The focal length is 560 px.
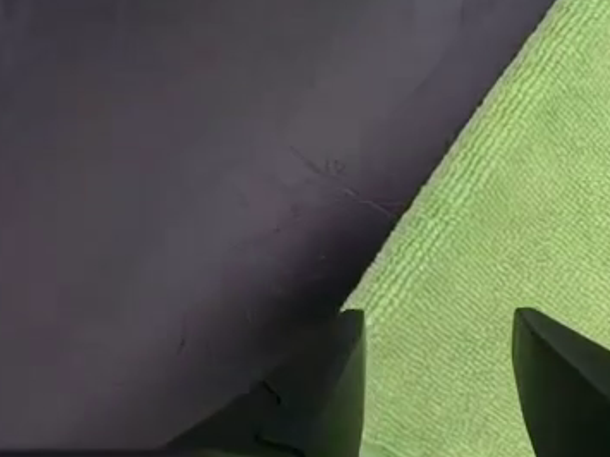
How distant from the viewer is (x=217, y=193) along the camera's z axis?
0.561 feet

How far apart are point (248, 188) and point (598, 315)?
0.11 metres

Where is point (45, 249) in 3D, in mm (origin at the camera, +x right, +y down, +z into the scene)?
(-74, 6, 174)

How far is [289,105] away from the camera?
0.559 feet

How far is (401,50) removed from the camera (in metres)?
0.17

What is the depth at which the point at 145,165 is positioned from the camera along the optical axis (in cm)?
17.3

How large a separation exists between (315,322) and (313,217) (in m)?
0.03

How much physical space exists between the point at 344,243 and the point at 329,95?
0.04m

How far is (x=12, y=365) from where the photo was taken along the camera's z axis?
0.17 meters

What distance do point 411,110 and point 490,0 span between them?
43 mm

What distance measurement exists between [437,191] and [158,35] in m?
0.09

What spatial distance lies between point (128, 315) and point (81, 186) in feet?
0.13

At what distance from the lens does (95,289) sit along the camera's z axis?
0.567 ft

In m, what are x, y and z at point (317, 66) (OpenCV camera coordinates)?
(0.004, -0.049, 0.170)

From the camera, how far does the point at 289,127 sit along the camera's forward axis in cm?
17.0

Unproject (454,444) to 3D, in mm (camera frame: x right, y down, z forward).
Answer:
(43, 62, 153)

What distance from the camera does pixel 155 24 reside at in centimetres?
17.3

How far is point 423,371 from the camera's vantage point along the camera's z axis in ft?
0.51
